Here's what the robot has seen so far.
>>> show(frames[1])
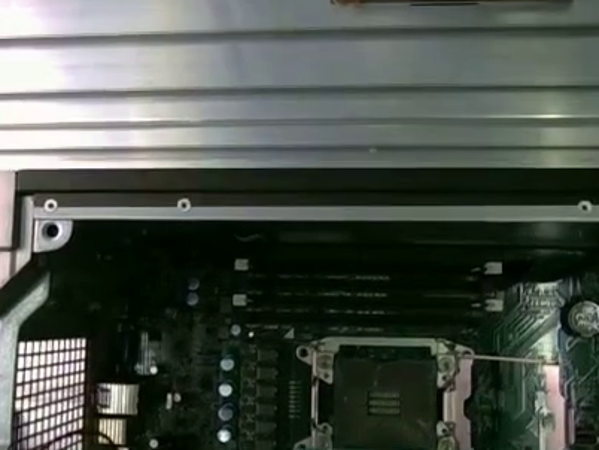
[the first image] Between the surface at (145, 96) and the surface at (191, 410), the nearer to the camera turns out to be the surface at (191, 410).
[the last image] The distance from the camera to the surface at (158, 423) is 339 mm.
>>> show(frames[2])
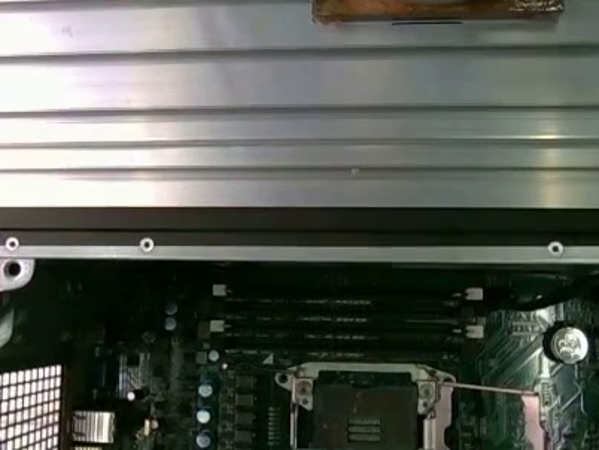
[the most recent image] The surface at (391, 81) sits 384 mm from the camera.
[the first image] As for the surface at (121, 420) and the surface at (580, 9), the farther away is the surface at (580, 9).
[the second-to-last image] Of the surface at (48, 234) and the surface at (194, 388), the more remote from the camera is the surface at (194, 388).
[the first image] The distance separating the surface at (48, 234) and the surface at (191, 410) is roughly 165 mm.
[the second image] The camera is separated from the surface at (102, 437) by 311 mm.
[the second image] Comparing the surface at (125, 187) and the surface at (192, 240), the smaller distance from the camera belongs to the surface at (192, 240).
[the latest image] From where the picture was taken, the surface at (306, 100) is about 387 mm away.
